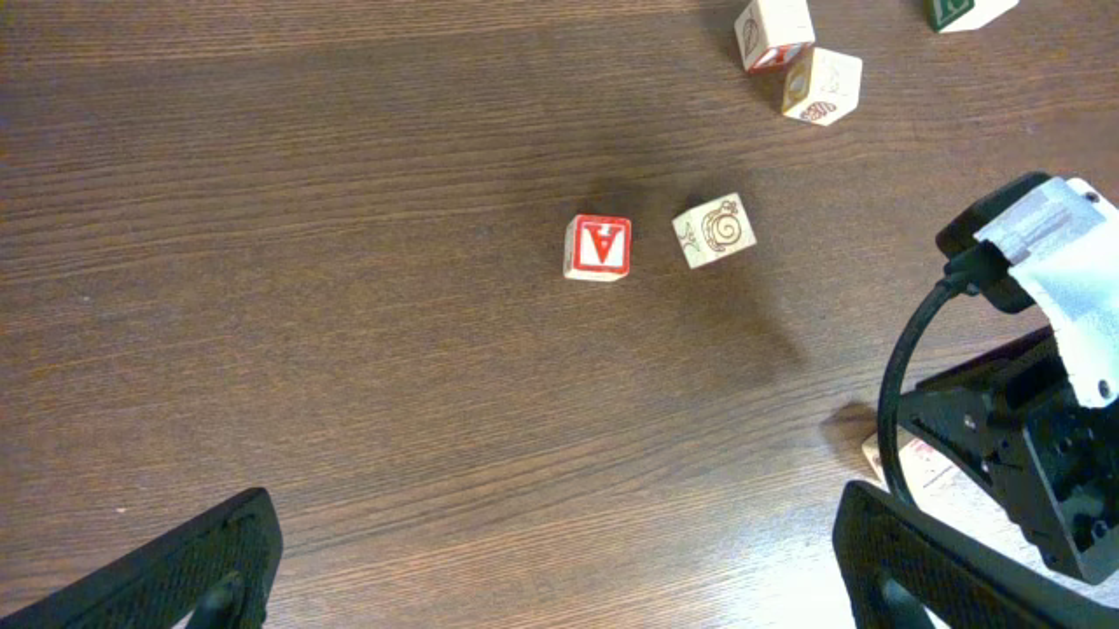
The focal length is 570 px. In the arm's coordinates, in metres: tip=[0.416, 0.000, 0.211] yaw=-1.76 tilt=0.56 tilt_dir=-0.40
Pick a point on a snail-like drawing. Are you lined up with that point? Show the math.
Snail-like drawing: at (714, 228)
Spot straight below the gripper: (506, 412)
Error right in the picture ≈ 0.108 m
Error up in the picture ≈ 0.101 m
Picture right, in the arm's axes = (cos(yaw), sin(yaw)) = (cos(-1.76), sin(-1.76)) = (-0.188, -0.982)
Picture up, in the arm's axes = (-sin(yaw), cos(yaw)) = (0.982, -0.188)
Move = error right × picture right + error up × picture up = 0.108 × (-0.188, -0.982) + 0.101 × (0.982, -0.188) = (0.079, -0.125) m
New position = tip + move = (0.416, 0.000) + (0.079, -0.125) = (0.495, -0.125) m
Length of the move = √(0.079² + (-0.125)²) = 0.148 m
Lined up (within 0.02 m)? 0.148 ≥ 0.02, so no
